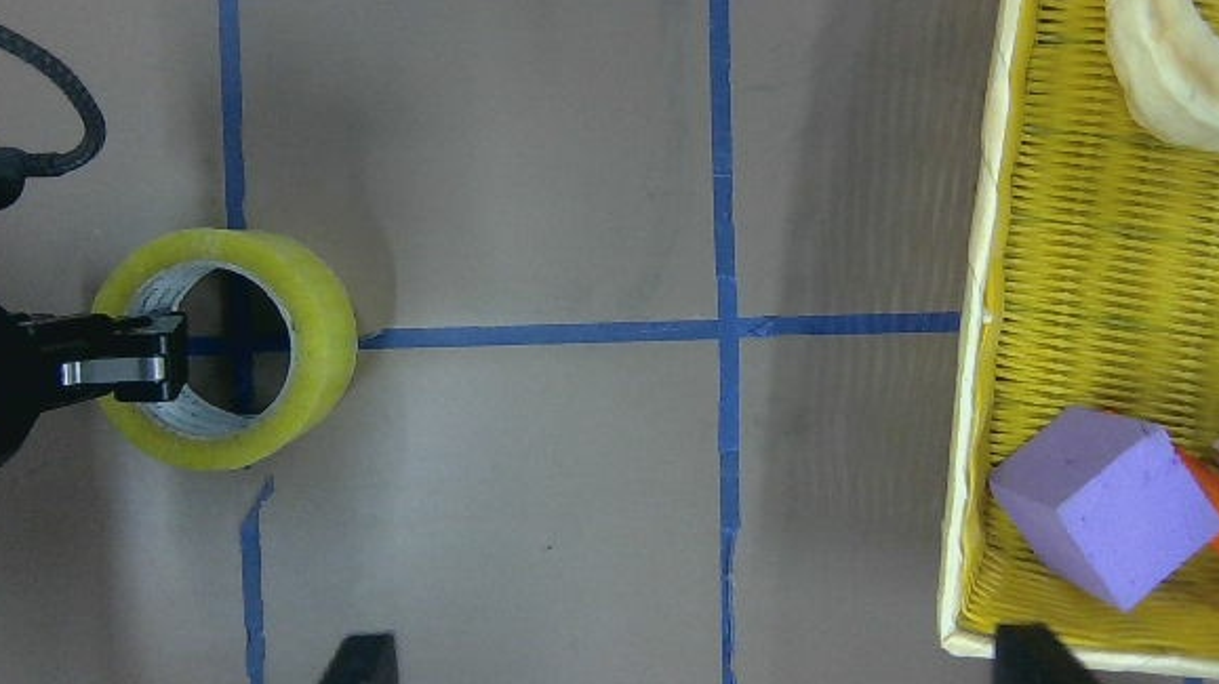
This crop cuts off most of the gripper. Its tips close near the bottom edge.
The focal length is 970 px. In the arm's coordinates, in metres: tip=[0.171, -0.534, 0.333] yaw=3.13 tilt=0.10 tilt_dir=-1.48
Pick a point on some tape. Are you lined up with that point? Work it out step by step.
Tape: pixel (188, 432)
Going straight down, the gripper lands at: (651, 415)
Error right in the image ≈ -0.214 m
Error up in the image ≈ 0.001 m
Image right, in the arm's axes = (cos(yaw), sin(yaw)) = (cos(3.13), sin(3.13)) = (-1.000, 0.012)
Image up, in the arm's axes = (-sin(yaw), cos(yaw)) = (-0.012, -1.000)
Move = error right × image right + error up × image up = -0.214 × (-1.000, 0.012) + 0.001 × (-0.012, -1.000) = (0.214, -0.004) m
Target = tip + move = (0.171, -0.534) + (0.214, -0.004) = (0.385, -0.538) m
Length of the move = √(0.214² + (-0.004)²) = 0.214 m
Lined up (within 0.02 m)? 0.214 ≥ 0.02, so no
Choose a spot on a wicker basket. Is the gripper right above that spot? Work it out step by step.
Wicker basket: pixel (1129, 253)
Going straight down, the gripper lands at: (651, 415)
Error right in the image ≈ 0.239 m
Error up in the image ≈ 0.079 m
Image right, in the arm's axes = (cos(yaw), sin(yaw)) = (cos(3.13), sin(3.13)) = (-1.000, 0.012)
Image up, in the arm's axes = (-sin(yaw), cos(yaw)) = (-0.012, -1.000)
Move = error right × image right + error up × image up = 0.239 × (-1.000, 0.012) + 0.079 × (-0.012, -1.000) = (-0.240, -0.076) m
Target = tip + move = (0.171, -0.534) + (-0.240, -0.076) = (-0.069, -0.610) m
Length of the move = √((-0.240)² + (-0.076)²) = 0.252 m
Lined up (within 0.02 m)? 0.252 ≥ 0.02, so no
